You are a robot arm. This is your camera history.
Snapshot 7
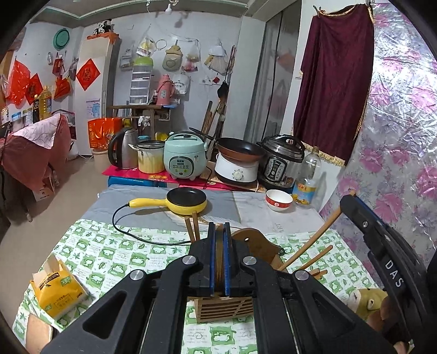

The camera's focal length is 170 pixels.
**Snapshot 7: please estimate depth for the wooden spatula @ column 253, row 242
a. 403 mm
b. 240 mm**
b. 240 mm

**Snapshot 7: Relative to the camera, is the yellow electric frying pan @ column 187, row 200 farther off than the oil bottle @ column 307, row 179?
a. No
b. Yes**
a. No

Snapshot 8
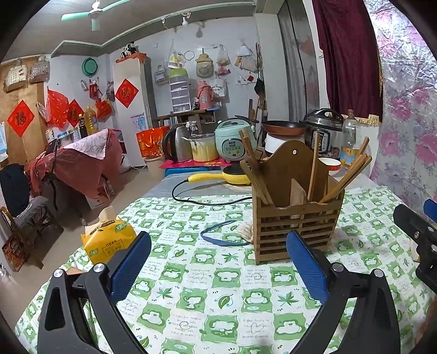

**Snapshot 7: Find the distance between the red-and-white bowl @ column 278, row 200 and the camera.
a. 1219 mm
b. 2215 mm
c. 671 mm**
c. 671 mm

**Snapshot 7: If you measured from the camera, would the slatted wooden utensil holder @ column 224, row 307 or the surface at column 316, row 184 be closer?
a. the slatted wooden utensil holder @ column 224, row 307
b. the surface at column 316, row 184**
a. the slatted wooden utensil holder @ column 224, row 307

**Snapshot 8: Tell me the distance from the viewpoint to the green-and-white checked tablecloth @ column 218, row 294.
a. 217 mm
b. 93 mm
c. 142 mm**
a. 217 mm

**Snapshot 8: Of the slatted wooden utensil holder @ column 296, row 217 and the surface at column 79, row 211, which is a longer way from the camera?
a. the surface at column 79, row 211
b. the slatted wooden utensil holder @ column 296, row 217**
a. the surface at column 79, row 211

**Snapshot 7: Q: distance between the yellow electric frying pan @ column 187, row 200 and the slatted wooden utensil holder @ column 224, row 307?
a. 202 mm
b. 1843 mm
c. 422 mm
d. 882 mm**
c. 422 mm

